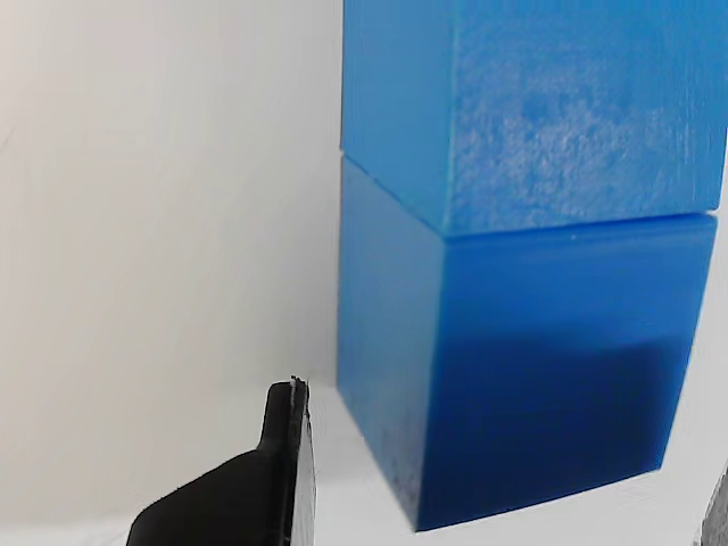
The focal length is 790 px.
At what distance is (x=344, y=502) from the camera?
0.769 feet

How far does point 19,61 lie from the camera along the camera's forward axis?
158 mm

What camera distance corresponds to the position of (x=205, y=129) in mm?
179
